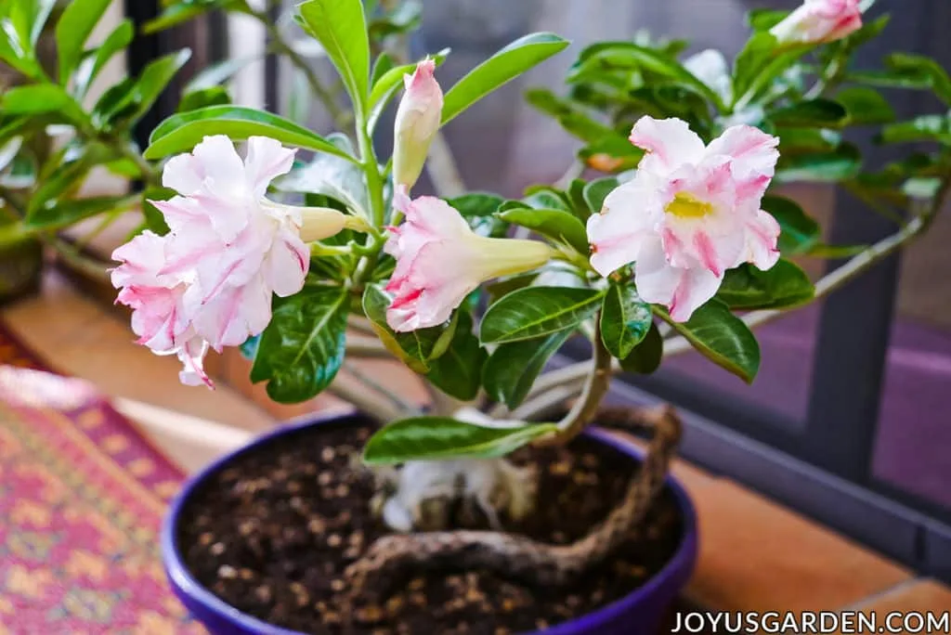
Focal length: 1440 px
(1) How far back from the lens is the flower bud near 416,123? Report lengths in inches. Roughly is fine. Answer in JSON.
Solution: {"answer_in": 24}
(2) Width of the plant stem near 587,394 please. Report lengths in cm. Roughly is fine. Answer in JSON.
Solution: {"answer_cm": 1}
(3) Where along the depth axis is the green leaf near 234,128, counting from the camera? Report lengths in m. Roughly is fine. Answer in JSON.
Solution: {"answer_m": 0.63}
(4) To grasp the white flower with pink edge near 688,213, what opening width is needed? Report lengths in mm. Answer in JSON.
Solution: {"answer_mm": 74}
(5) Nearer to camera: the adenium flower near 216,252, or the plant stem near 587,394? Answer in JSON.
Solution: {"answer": "adenium flower"}
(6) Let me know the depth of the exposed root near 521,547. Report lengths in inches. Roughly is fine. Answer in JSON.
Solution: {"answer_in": 32}
